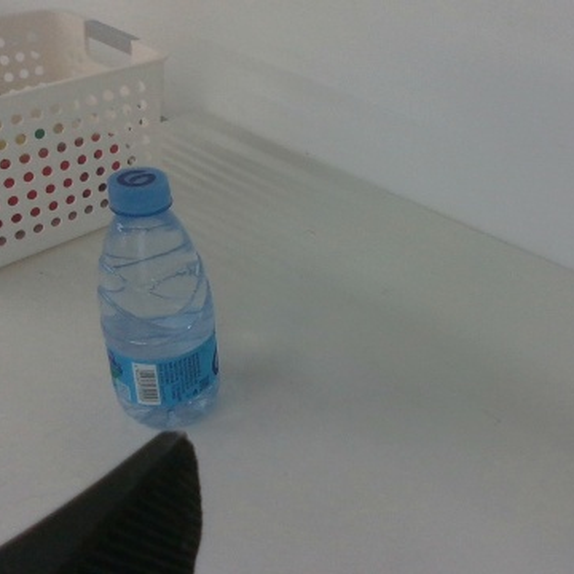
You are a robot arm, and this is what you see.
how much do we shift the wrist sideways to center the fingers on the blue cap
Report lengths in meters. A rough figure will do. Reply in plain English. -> Laterally, the blue cap lies away from the gripper tips by 0.14m left.
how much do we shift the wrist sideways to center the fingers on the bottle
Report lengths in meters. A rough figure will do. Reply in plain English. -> Laterally, the bottle lies away from the gripper tips by 0.14m left.
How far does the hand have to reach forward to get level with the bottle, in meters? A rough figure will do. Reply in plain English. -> Counting only the direction the gripper points, the bottle is ahead of the jaw tips by 0.29m.
